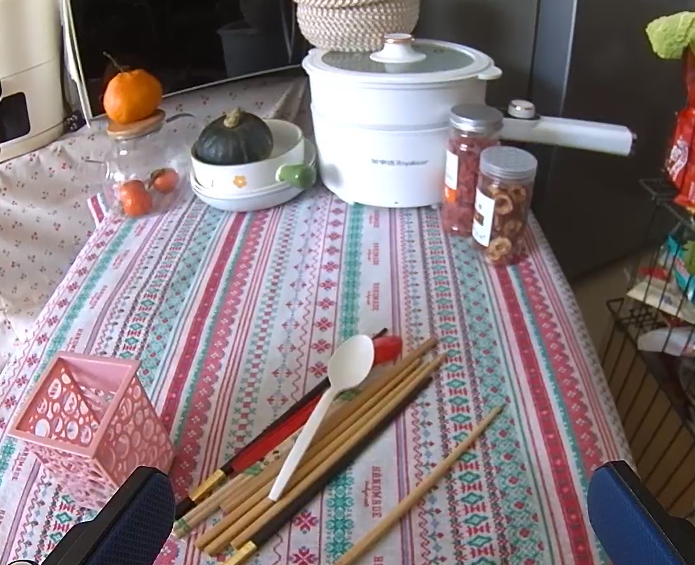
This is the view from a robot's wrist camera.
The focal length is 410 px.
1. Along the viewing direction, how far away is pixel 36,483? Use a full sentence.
From where the picture was taken, pixel 36,483 is about 32.6 cm away.
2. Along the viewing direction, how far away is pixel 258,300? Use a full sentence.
From where the picture was taken, pixel 258,300 is about 49.6 cm away.
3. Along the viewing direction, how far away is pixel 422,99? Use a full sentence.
From where the picture was taken, pixel 422,99 is about 50.8 cm away.
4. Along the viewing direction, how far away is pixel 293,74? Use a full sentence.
From where the picture was taken, pixel 293,74 is about 81.8 cm away.
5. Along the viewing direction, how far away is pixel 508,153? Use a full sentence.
From where the picture was taken, pixel 508,153 is about 47.7 cm away.
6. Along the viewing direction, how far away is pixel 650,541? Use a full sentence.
From where the picture was taken, pixel 650,541 is about 6.8 cm away.
